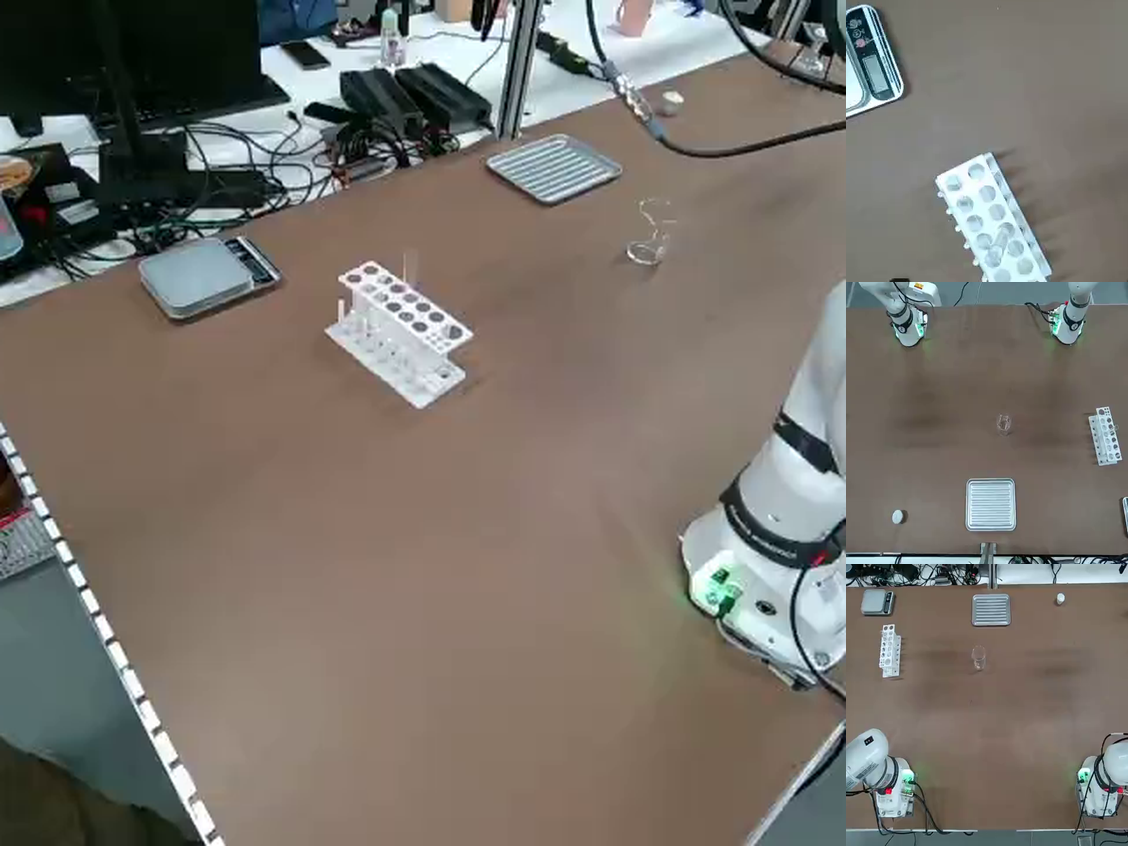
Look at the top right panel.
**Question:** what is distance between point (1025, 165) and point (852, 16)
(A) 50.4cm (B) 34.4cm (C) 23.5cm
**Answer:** B

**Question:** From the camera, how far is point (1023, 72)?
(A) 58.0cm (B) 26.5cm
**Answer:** A

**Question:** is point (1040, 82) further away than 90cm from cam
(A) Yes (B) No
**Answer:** B

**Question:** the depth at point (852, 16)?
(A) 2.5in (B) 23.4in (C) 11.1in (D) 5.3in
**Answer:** B

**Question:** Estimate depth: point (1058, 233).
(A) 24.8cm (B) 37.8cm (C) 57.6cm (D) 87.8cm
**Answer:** C

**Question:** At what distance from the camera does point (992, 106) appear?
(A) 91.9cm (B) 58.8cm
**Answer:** B

